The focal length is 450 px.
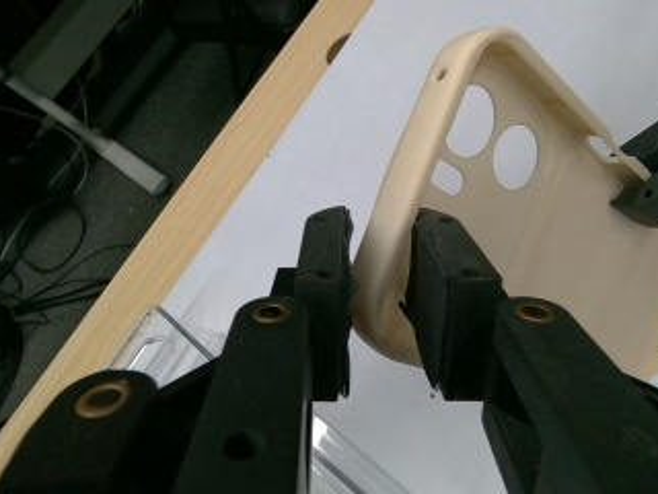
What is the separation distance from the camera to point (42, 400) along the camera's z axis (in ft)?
1.449

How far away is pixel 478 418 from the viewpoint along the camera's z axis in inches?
10.56

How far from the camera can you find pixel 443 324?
0.083 m

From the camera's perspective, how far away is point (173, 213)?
0.470 meters

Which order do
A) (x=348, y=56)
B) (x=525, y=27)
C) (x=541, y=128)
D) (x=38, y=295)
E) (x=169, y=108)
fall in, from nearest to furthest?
(x=541, y=128)
(x=525, y=27)
(x=348, y=56)
(x=38, y=295)
(x=169, y=108)

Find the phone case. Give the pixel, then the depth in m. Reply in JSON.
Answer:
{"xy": [552, 225], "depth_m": 0.156}

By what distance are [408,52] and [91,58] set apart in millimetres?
1753

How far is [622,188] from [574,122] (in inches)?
1.31

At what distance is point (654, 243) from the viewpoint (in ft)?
0.563

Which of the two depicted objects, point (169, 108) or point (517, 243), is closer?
point (517, 243)

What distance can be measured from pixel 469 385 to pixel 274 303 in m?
0.041

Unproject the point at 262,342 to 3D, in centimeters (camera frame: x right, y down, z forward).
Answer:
(-1.0, 1.5, 7.0)

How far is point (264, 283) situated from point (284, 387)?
0.311 metres

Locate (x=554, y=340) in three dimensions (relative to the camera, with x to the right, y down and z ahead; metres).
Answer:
(0.035, 0.014, 0.067)

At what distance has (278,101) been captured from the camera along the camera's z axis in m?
0.474

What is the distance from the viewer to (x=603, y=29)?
0.334 m

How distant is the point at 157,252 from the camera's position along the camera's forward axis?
1.501 ft

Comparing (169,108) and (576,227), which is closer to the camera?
(576,227)
